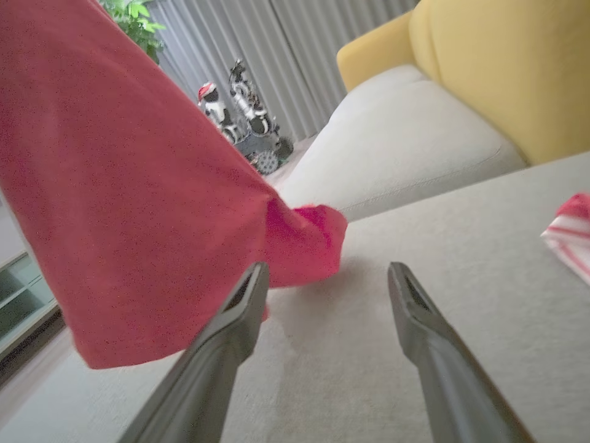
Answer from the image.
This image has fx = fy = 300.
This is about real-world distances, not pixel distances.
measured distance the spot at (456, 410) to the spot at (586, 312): 6.5 in
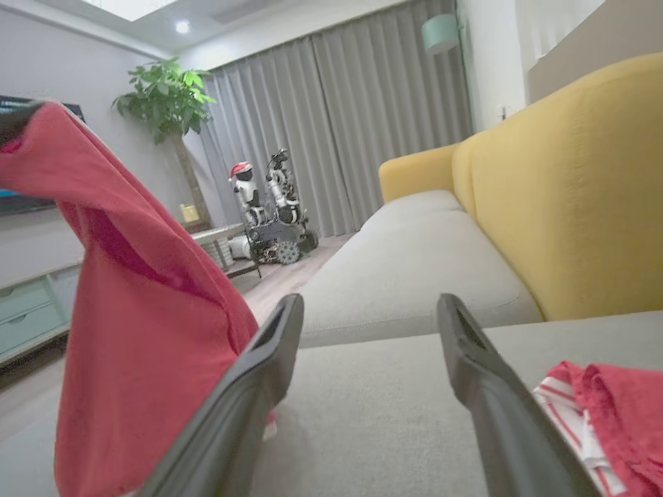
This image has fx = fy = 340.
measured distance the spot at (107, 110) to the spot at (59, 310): 71.2 in
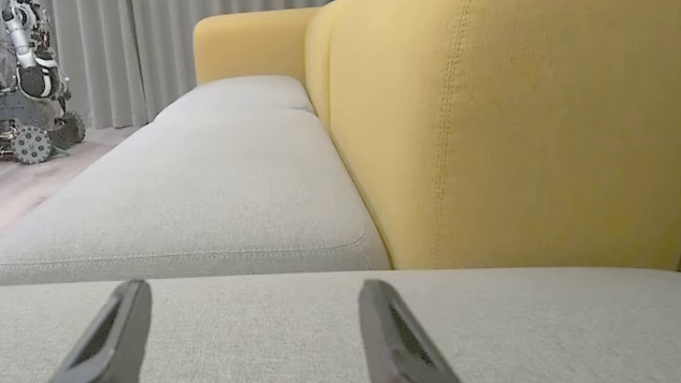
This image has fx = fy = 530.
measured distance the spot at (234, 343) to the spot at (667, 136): 19.9 in
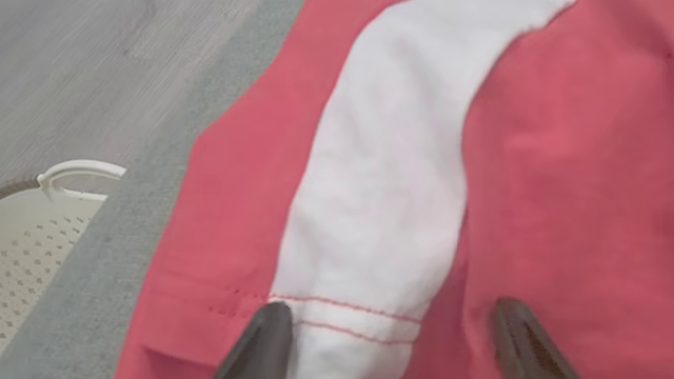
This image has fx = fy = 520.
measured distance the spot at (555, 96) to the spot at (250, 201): 2.8 in
